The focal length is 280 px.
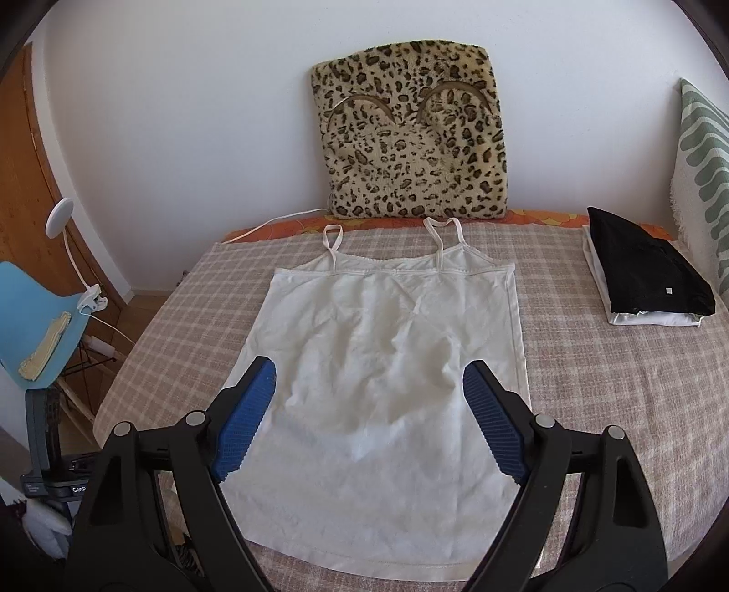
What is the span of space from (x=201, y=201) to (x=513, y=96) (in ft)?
2.956

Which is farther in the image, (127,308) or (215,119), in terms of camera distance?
(127,308)

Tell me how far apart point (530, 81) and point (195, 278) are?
33.26 inches

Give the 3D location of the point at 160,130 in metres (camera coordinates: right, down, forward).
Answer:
(-0.660, -0.505, 0.611)

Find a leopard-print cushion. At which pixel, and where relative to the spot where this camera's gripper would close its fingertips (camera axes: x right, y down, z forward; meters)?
(410, 141), offset (0.083, -0.315, 0.352)

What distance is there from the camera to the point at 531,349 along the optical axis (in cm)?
27.5

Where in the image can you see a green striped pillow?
(704, 173)

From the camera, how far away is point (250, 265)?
0.539 metres

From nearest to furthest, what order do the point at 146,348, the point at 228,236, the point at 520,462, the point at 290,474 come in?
1. the point at 520,462
2. the point at 290,474
3. the point at 146,348
4. the point at 228,236

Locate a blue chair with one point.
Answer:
(37,328)

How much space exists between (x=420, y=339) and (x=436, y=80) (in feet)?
1.478

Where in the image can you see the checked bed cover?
[615, 392]

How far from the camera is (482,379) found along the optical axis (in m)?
0.090

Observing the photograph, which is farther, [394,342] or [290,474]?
[394,342]

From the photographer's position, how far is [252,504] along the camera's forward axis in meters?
0.195

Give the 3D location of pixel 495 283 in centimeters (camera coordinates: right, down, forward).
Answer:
(17.5, -0.6, 35.6)

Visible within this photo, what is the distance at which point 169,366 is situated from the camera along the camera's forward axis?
0.365 metres

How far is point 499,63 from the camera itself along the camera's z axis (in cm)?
37.2

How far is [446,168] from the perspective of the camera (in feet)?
1.588

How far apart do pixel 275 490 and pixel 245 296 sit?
0.334 m

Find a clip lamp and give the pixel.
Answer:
(62, 219)

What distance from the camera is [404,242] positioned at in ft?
1.581
